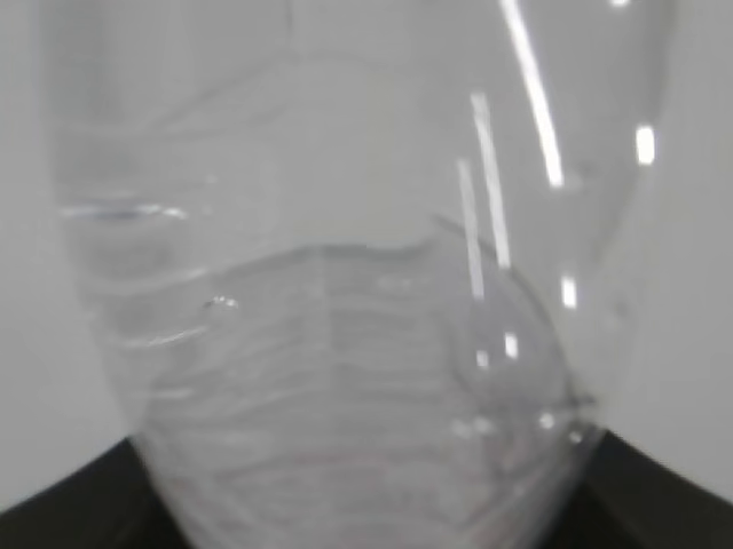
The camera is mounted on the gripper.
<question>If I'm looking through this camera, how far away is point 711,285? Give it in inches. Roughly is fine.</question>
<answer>About 10 inches</answer>
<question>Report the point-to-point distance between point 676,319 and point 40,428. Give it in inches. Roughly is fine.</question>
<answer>About 14 inches</answer>
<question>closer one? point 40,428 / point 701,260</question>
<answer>Point 701,260</answer>
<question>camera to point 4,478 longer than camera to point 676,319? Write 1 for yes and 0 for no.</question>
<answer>1</answer>
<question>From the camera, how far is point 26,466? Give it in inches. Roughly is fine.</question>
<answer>About 14 inches</answer>
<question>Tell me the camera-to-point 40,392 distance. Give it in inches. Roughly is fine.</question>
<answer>About 14 inches</answer>
